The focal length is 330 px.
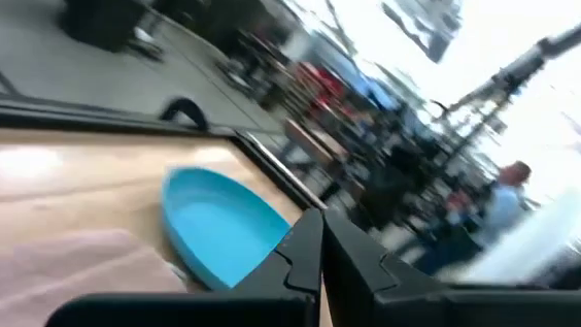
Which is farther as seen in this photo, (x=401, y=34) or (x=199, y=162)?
(x=401, y=34)

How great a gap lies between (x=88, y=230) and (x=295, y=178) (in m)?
0.583

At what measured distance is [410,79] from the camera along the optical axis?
12.894 feet

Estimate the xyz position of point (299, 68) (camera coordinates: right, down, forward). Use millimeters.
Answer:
(119, -1273, 4498)

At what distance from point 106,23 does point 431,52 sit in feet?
10.993

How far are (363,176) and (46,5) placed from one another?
12.456ft

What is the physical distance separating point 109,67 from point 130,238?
316.5cm

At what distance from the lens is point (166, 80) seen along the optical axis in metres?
3.705

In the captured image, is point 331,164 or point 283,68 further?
point 283,68

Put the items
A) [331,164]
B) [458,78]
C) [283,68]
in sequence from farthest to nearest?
[283,68]
[458,78]
[331,164]

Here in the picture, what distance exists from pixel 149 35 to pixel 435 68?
10.891ft

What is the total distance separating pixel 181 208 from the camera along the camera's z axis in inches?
17.02

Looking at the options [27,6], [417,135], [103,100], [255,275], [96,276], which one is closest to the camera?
[255,275]

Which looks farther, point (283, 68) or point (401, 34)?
point (283, 68)

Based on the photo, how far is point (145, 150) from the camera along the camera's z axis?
50.4 centimetres

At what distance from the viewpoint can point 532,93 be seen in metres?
3.099

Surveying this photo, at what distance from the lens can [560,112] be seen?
3.030 meters

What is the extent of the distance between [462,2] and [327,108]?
190.8cm

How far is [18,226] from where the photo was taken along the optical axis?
27.0 cm

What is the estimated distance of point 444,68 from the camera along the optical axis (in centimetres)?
375.3

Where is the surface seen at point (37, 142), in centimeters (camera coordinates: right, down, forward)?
(-27.4, -2.2, 36.3)

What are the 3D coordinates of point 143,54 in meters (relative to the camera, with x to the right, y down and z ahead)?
(-1.693, -1.260, 3.873)

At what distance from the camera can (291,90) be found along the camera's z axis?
457.2 centimetres
